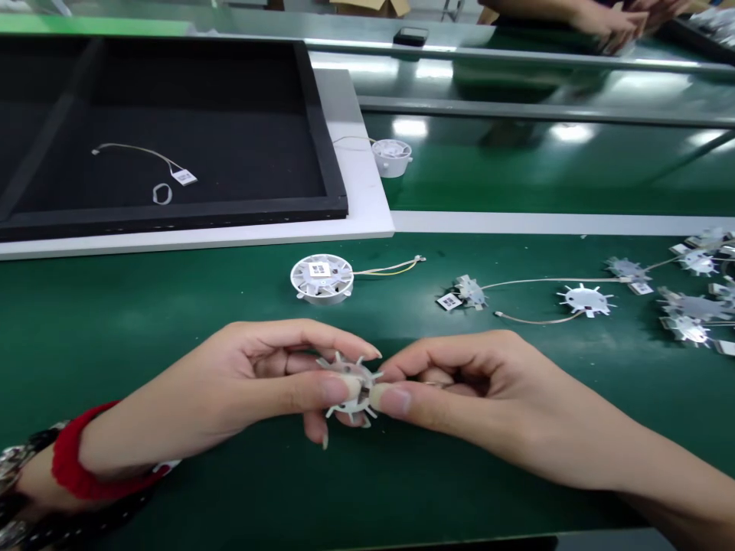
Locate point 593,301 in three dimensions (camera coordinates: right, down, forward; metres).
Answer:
(0.207, 0.032, 0.226)

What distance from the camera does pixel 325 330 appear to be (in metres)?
0.12

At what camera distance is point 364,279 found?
0.744ft

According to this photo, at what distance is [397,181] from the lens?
1.71m

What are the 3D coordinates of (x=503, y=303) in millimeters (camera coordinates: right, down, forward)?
(128, 35, 232)

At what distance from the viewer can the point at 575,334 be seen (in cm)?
22.3

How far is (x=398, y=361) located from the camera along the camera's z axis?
12.2 cm

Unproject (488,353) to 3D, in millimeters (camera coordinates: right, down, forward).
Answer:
(55, 47, 112)

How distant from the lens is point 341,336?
0.12 m

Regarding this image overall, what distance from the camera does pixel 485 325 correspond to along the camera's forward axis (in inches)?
8.66

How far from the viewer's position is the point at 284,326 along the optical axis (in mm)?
123

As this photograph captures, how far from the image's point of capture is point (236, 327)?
0.400 ft

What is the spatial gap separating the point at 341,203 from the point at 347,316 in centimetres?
13.7

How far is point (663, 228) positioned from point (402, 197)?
1443mm
